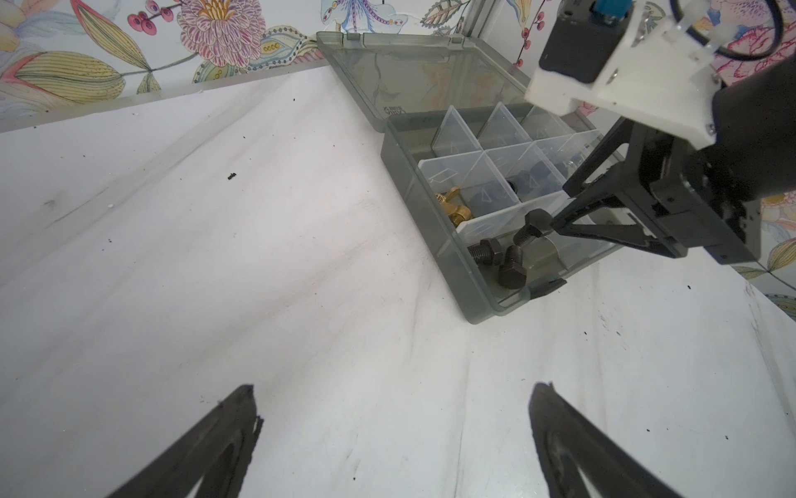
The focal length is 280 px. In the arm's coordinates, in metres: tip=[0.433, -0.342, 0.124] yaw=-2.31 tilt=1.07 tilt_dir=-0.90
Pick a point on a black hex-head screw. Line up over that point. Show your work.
Black hex-head screw: at (487, 251)
Spot straight below the gripper: (349, 417)
Error right in the image ~ 0.116 m
Error up in the image ~ 0.126 m
Image right, in the arm's axes = (cos(yaw), sin(yaw)) = (cos(-2.31), sin(-2.31)) = (-0.674, -0.739)
Image up, in the arm's axes = (-sin(yaw), cos(yaw)) = (0.739, -0.674)
Move = error right * image right + error up * image up = 0.116 * (-0.674, -0.739) + 0.126 * (0.739, -0.674) = (0.015, -0.171) m
Goal = tip + move = (0.433, -0.342) + (0.015, -0.171) = (0.448, -0.513) m
Distance to move = sqrt(0.015**2 + (-0.171)**2) = 0.172 m
Lined up already (within 0.02 m)? 0.172 >= 0.02, so no
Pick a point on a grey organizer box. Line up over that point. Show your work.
Grey organizer box: at (454, 142)
Spot straight below the gripper: (349, 417)
Error right in the image ~ 0.087 m
Error up in the image ~ 0.237 m
Image right, in the arm's axes = (cos(yaw), sin(yaw)) = (cos(-2.31), sin(-2.31)) = (-0.674, -0.739)
Image up, in the arm's axes = (-sin(yaw), cos(yaw)) = (0.739, -0.674)
Move = error right * image right + error up * image up = 0.087 * (-0.674, -0.739) + 0.237 * (0.739, -0.674) = (0.117, -0.224) m
Goal = tip + move = (0.433, -0.342) + (0.117, -0.224) = (0.550, -0.566) m
Distance to move = sqrt(0.117**2 + (-0.224)**2) = 0.253 m
Lined up already (within 0.02 m)? 0.253 >= 0.02, so no
